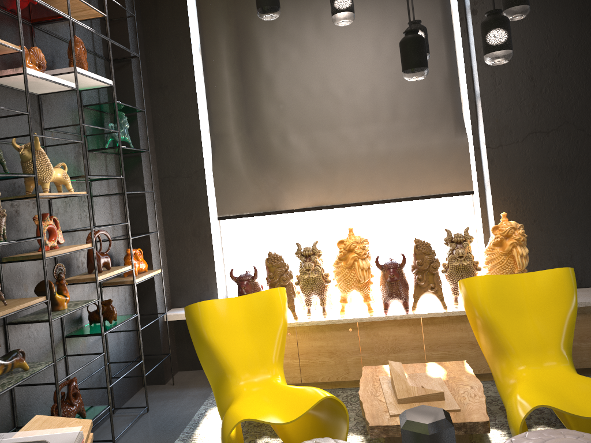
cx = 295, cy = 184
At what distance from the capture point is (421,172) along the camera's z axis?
423cm

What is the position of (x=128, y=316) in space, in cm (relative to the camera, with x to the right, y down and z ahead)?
(-119, 94, 366)

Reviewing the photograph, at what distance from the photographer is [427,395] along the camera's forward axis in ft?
8.74

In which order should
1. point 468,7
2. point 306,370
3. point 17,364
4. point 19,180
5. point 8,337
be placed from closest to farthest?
1. point 17,364
2. point 8,337
3. point 19,180
4. point 306,370
5. point 468,7

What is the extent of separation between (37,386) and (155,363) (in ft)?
4.46

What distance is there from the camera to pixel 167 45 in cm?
454

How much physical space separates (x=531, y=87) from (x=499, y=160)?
60 centimetres

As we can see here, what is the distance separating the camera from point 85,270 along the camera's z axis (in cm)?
359

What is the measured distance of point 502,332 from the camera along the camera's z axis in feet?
9.31

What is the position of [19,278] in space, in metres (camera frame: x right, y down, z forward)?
(-1.58, 0.54, 2.93)

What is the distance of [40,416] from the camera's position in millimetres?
2264

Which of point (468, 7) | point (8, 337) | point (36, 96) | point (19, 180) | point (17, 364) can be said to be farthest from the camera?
point (468, 7)

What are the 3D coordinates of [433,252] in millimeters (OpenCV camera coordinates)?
(975, 479, 3600)

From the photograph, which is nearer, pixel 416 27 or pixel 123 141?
pixel 416 27

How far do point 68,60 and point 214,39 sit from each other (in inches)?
53.9

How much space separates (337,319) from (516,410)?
4.98 feet

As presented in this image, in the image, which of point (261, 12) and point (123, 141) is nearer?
point (123, 141)

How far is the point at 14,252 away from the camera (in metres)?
2.91

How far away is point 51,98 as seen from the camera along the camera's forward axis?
3410 millimetres

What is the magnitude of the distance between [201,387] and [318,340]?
1.10 meters

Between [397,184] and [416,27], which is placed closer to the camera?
[416,27]

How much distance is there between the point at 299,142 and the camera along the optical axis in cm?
436

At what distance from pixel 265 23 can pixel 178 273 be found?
2316 millimetres
